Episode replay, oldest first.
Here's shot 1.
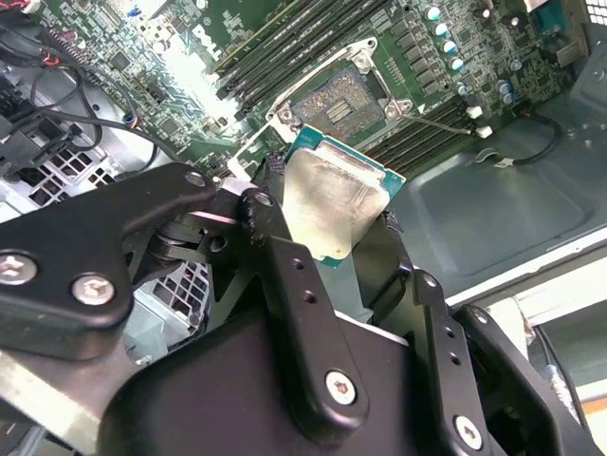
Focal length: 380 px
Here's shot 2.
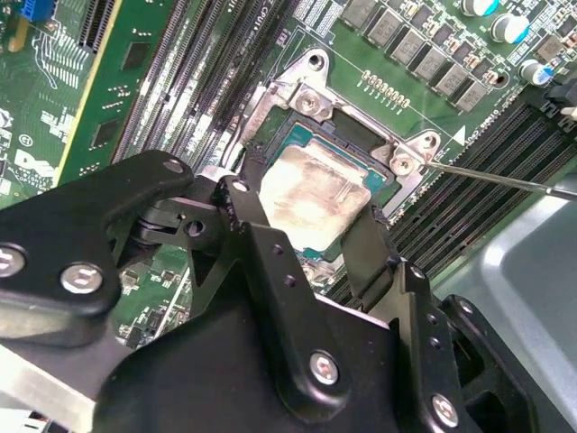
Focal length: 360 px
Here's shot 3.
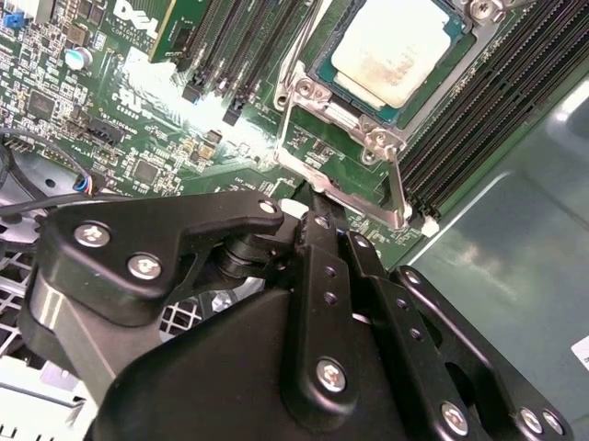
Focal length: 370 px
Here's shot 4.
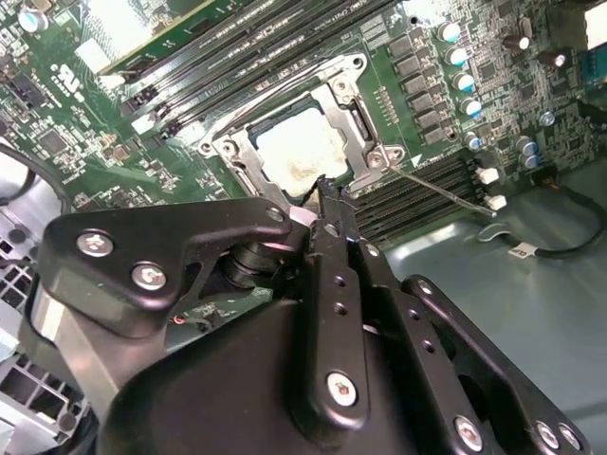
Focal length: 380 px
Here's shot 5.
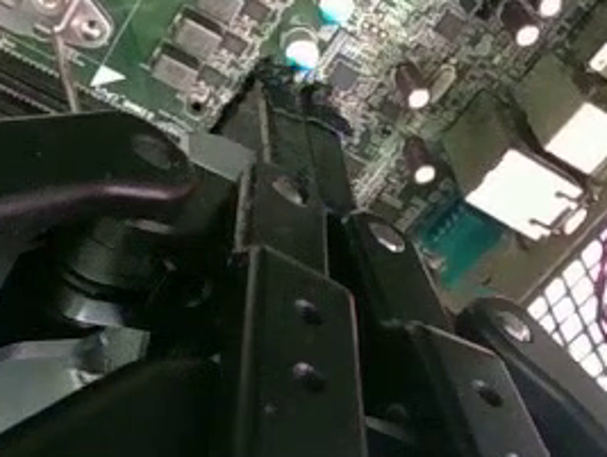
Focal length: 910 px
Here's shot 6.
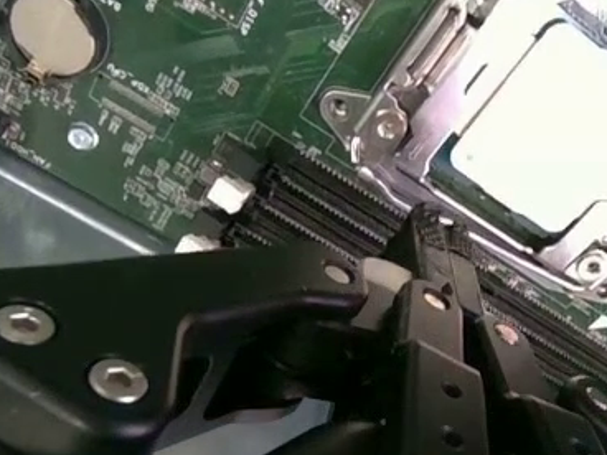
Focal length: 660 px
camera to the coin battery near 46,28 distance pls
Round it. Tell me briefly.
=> 17 centimetres.
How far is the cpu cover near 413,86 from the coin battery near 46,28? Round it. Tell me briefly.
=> Best guess: 9 centimetres.
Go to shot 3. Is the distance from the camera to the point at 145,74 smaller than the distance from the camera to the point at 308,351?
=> No.
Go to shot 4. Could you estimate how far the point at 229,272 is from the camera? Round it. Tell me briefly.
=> Approximately 11 centimetres.
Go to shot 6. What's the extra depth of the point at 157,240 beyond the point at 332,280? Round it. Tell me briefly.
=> 9 centimetres farther.
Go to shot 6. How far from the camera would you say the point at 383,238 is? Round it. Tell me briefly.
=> It's about 19 centimetres away.
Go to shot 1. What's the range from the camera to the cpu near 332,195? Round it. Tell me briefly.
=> Around 14 centimetres.
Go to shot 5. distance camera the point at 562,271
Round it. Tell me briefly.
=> The point at 562,271 sits about 21 centimetres away.
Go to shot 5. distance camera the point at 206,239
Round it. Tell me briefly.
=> Approximately 11 centimetres.
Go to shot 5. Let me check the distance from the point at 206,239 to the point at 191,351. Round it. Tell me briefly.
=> They're about 2 centimetres apart.
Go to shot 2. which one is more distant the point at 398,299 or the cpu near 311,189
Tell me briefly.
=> The cpu near 311,189 is farther.
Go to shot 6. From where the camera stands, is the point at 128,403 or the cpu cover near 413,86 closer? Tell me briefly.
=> The point at 128,403, it seems.
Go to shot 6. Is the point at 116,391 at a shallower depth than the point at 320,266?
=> Yes.
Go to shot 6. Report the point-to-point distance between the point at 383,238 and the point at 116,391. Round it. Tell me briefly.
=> I'd say 12 centimetres.
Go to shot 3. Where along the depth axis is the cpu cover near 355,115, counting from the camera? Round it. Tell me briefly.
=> I'd estimate 18 centimetres.
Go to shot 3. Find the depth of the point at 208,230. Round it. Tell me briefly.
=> Estimated at 9 centimetres.
